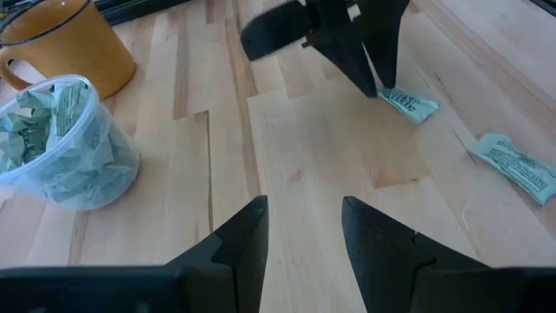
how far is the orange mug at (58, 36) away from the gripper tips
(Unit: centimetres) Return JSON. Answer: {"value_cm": 33.5}
